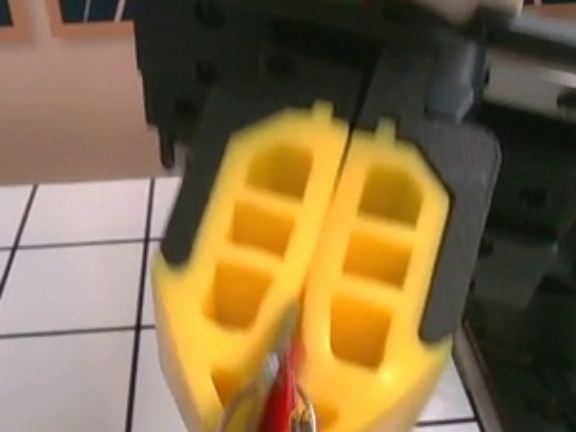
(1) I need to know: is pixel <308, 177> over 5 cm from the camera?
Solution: Yes
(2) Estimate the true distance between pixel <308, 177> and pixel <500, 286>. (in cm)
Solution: 7.3 cm
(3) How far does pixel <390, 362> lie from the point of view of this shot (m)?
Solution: 0.118 m
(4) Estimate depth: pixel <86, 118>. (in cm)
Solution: 70.2 cm
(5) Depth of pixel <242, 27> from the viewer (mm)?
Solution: 148 mm
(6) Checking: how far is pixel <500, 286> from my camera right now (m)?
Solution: 0.179 m
